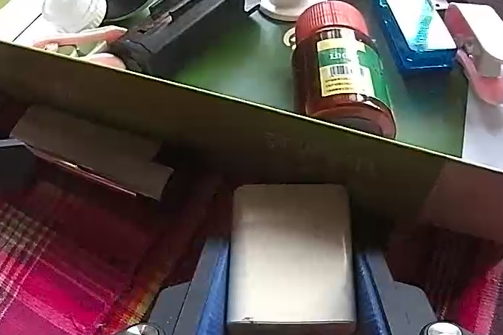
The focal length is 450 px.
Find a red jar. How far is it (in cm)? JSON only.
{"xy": [341, 70], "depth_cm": 13.2}
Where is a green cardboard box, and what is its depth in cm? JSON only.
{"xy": [216, 126], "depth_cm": 13.0}
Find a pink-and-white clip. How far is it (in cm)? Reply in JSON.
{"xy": [485, 57], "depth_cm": 15.5}
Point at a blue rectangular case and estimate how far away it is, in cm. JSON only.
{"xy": [413, 22], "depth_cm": 17.3}
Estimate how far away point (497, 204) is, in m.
0.117
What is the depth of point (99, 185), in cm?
14.7
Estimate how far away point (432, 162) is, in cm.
11.2
